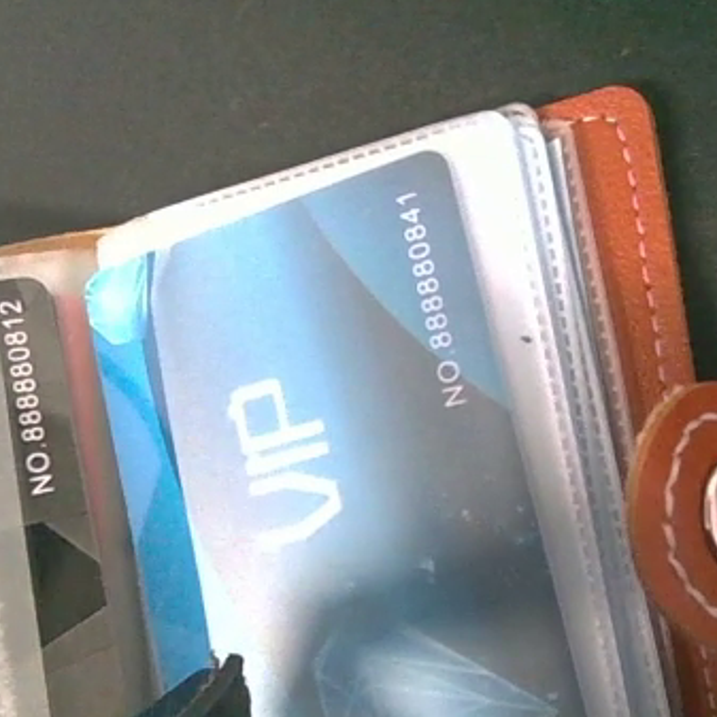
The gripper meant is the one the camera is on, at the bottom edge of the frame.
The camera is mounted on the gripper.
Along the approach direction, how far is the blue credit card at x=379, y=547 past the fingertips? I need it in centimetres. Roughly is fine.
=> Approx. 1 cm.
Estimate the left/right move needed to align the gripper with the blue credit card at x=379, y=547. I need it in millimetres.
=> It comes to 14 mm to the left.
